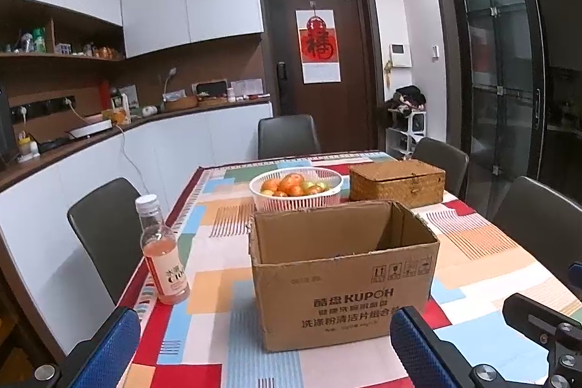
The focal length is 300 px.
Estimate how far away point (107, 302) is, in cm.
125.0
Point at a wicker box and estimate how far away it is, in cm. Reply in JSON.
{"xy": [415, 183], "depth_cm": 73.8}
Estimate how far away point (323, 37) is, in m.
2.255
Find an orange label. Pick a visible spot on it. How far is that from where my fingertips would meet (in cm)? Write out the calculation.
Where the fingertips would meet: at (264, 301), depth ≈ 13.1 cm
Orange label: at (168, 270), depth ≈ 49.8 cm
Ahead = object depth − fingertip depth = 49.8 − 13.1 = 36.7 cm
Right of the fingertips ≈ -16.4 cm
Down from the fingertips ≈ 4.8 cm
Straight-line distance = √(ahead² + right² + down²) = √(36.7² + (-16.4)² + 4.8²) = 40.5 cm
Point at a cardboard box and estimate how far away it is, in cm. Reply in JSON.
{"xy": [333, 273], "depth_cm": 33.9}
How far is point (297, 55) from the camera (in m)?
2.322
